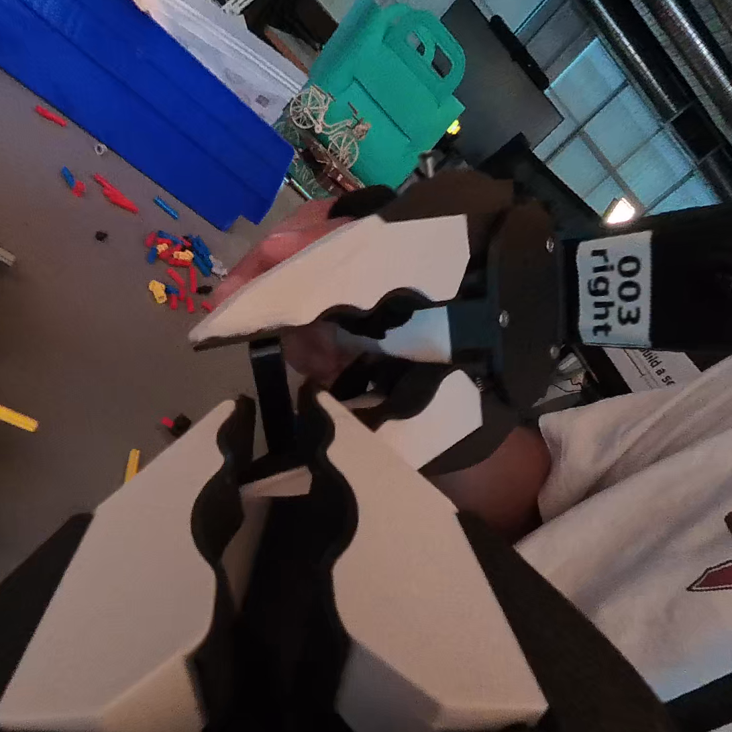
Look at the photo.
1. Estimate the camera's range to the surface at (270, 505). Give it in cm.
30.5 cm
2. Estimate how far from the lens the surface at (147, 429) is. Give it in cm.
27.3 cm
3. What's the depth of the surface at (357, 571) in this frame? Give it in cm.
8.0 cm
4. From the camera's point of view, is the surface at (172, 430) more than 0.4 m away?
No
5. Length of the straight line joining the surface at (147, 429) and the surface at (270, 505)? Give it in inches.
3.3 in
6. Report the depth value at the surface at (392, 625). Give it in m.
0.071 m
